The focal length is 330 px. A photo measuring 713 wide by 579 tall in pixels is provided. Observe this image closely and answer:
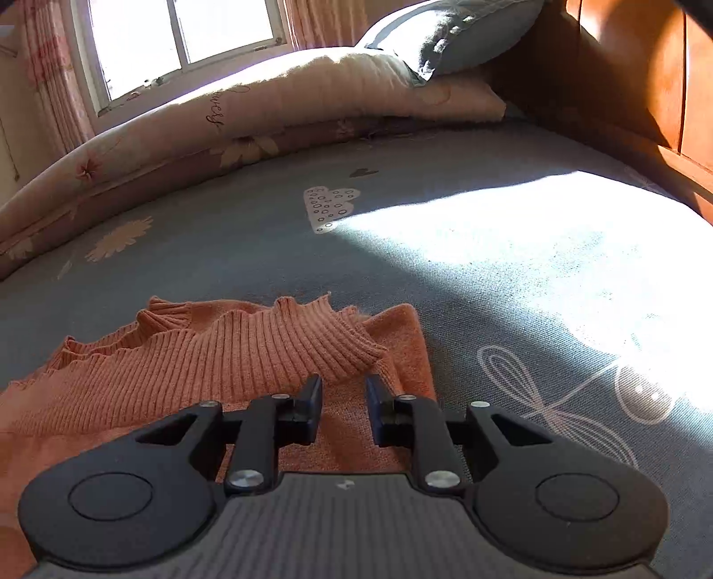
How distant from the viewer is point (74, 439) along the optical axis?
0.16 metres

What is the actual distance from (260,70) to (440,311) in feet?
2.25

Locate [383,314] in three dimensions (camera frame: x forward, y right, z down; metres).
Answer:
(0.204, 0.023, 0.005)

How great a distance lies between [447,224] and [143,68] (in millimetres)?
2505

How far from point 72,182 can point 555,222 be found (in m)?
0.91

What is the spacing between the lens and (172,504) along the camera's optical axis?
44mm

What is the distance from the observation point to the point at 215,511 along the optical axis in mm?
45

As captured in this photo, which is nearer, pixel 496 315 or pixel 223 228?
pixel 496 315

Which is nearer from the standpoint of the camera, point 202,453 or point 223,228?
point 202,453

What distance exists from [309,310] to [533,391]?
0.16 meters

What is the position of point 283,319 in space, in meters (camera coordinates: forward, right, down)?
(0.223, -0.043, 0.009)

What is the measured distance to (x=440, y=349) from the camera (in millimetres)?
202

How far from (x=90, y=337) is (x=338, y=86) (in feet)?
1.89

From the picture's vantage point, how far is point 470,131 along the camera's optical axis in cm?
57.4

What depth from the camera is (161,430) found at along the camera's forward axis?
0.237 ft

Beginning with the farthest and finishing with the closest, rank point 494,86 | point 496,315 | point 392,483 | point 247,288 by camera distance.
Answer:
point 494,86 > point 247,288 > point 496,315 > point 392,483

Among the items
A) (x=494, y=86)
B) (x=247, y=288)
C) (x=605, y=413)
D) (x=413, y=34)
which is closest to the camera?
(x=605, y=413)

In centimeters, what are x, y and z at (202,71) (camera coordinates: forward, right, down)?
(160.3, -93.2, -152.8)

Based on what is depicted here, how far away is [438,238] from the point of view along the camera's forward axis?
0.29m

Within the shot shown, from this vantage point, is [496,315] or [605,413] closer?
[605,413]

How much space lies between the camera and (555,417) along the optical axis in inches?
5.86

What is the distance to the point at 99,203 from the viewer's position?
0.60 metres

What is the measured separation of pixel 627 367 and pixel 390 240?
0.748ft
